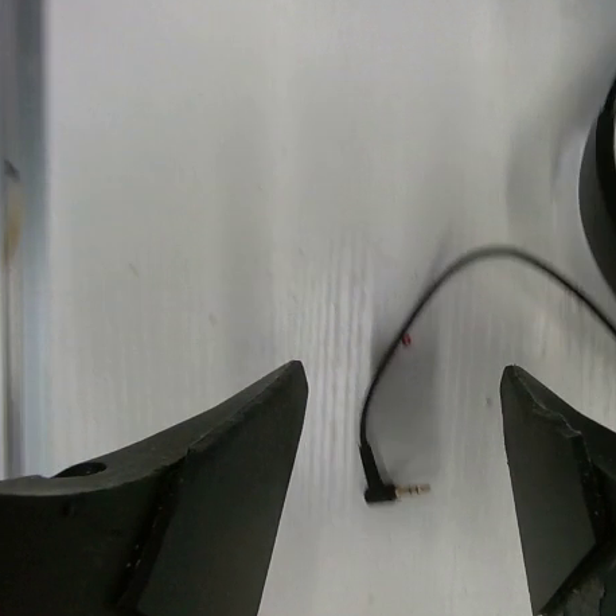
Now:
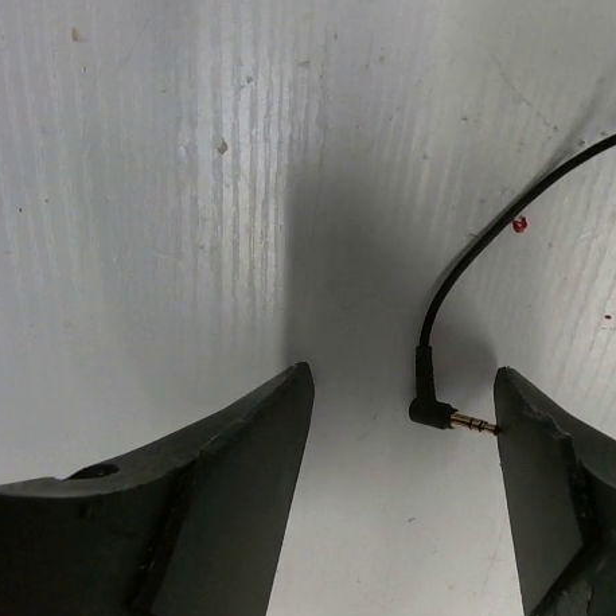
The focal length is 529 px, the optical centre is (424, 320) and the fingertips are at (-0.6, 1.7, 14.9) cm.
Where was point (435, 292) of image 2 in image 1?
[362, 405]
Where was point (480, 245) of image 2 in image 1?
[385, 363]
